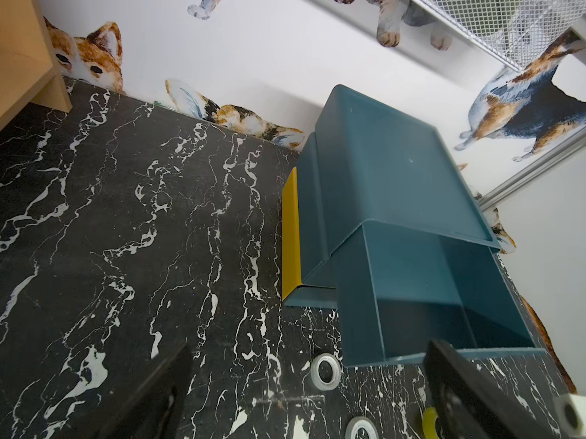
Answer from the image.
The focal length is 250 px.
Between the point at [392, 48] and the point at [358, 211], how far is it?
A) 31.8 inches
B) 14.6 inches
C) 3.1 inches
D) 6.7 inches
B
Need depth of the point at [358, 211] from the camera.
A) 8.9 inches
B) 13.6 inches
A
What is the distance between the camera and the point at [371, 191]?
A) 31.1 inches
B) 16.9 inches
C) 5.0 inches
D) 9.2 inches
D
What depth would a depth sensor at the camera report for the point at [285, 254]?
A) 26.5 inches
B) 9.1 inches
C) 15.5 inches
C
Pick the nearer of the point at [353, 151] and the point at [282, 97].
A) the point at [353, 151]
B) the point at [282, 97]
A
